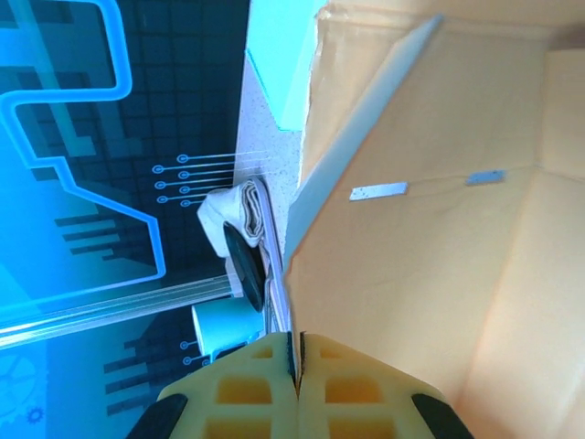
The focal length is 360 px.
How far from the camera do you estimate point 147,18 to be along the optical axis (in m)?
0.394

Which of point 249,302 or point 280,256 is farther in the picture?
point 249,302

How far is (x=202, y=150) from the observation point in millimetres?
569

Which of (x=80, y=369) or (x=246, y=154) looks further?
(x=80, y=369)

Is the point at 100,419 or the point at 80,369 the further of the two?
the point at 80,369

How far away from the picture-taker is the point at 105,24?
15.15 inches

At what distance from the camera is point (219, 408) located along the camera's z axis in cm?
5.9

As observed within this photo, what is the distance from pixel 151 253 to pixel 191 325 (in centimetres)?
22.4

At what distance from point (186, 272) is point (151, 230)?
0.193 meters

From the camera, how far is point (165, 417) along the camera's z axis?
0.183 feet

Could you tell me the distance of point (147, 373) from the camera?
778mm

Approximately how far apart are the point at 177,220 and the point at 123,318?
0.323 m

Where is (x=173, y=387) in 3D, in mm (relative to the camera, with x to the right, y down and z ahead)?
(-22, 30, 65)

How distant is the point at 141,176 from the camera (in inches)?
22.40

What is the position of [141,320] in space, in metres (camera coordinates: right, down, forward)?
(-0.361, 0.230, 0.842)

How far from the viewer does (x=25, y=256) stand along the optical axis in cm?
62.4

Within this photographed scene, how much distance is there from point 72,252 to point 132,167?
0.788ft

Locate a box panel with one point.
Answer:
(411,256)
